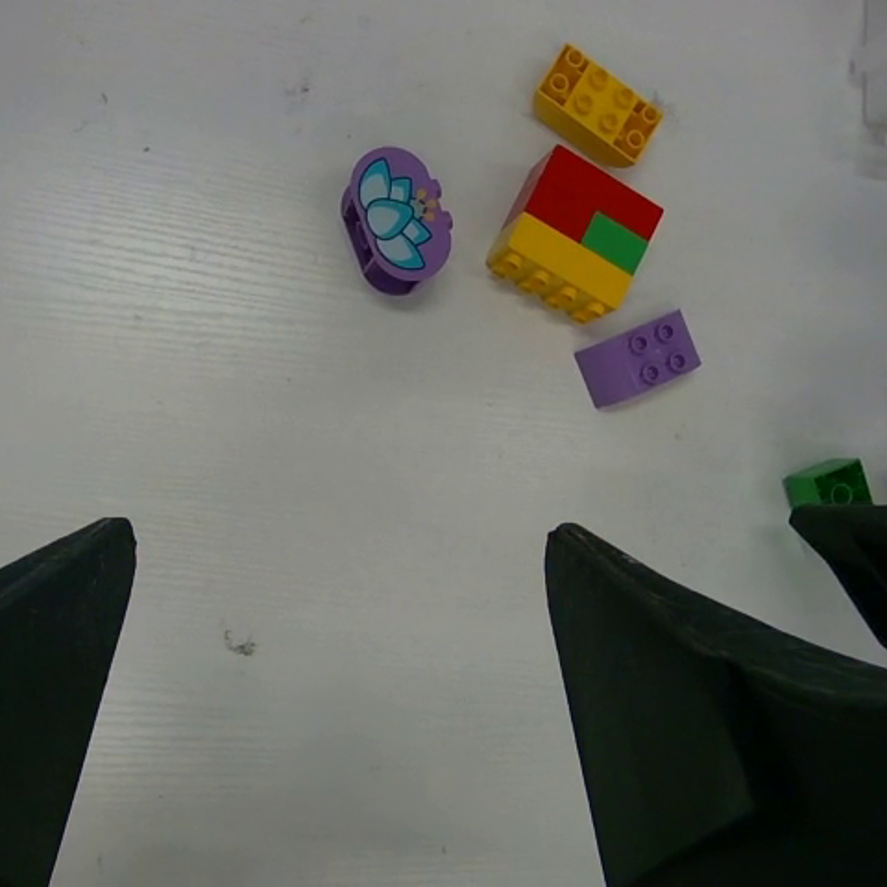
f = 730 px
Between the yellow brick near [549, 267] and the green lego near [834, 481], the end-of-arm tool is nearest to the yellow brick.
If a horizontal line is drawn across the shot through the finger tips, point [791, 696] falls below it.
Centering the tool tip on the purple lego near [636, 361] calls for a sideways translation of 14.2 cm to the right.
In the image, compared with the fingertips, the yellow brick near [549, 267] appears higher.
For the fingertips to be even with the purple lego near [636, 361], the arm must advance 18.3 cm.
